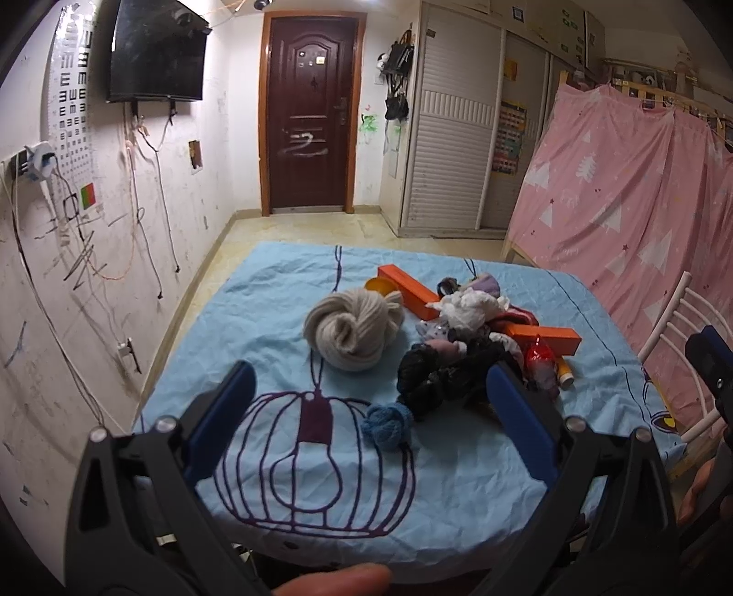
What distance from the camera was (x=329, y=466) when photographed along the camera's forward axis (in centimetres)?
16.4

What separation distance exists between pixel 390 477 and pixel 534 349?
0.529ft

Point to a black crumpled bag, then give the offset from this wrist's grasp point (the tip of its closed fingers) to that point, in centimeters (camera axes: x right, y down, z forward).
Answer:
(435,376), offset (4.3, 2.2, 4.6)

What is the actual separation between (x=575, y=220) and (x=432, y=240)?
1.23 meters

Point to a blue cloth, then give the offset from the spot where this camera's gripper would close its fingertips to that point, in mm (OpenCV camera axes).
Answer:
(284, 303), offset (-98, -20, 181)

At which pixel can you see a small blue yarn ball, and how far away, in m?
[387,424], 0.172 m

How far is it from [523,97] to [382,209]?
5.814ft

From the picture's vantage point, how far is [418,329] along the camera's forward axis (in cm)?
28.3

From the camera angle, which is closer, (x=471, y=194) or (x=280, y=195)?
(x=471, y=194)

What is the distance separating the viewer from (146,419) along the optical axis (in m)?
0.16

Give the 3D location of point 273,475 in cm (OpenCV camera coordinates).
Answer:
(-6.6, 12.5, 15.3)

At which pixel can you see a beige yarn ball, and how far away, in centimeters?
(353,328), 22.2 centimeters

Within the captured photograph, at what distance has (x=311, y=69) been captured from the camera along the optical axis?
1.89 meters

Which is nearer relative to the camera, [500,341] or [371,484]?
[371,484]

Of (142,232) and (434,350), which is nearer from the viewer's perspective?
(434,350)

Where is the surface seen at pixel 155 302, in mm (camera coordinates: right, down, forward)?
(-966, 54, 995)

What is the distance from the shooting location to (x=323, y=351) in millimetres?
231

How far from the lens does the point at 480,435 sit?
0.19 m

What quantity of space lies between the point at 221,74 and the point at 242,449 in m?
2.52

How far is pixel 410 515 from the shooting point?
138 mm

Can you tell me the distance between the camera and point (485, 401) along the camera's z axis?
0.679ft
